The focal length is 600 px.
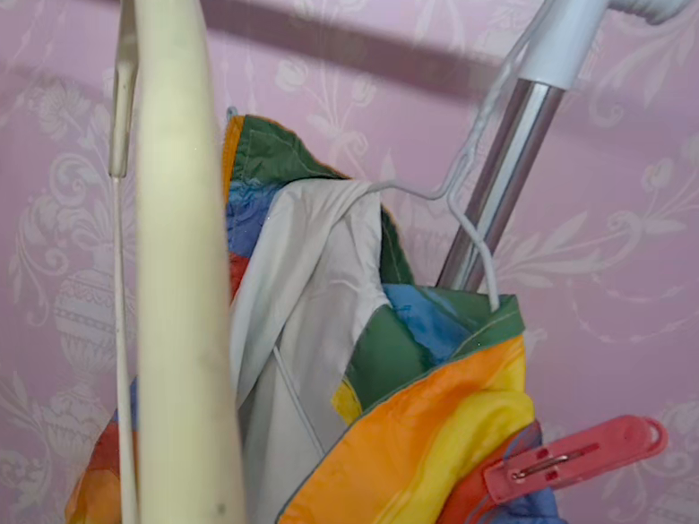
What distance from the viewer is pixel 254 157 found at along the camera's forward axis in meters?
0.385

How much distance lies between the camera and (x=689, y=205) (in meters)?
0.514

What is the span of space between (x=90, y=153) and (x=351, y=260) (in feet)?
0.921

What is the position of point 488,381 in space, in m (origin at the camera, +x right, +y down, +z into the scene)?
(0.051, 0.044, 0.250)

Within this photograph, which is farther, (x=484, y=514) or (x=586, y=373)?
(x=586, y=373)

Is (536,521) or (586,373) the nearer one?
(536,521)

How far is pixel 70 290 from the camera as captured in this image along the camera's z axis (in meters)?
0.514

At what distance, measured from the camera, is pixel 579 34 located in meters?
0.281

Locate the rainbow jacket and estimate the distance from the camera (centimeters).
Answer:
(411, 501), 23.5 centimeters

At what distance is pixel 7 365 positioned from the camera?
0.530m

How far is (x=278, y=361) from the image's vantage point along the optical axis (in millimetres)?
381

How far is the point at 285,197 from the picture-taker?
373 millimetres

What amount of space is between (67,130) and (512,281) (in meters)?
0.378

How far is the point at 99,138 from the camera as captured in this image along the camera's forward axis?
48.3cm

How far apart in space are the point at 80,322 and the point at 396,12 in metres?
0.349

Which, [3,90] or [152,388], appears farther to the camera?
[3,90]

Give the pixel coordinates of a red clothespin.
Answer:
[569,457]

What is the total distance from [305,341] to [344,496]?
132 mm

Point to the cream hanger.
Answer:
[182,389]

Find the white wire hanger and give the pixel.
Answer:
[462, 175]

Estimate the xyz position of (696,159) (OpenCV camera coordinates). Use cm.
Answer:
(23.0, -6.0, 50.6)
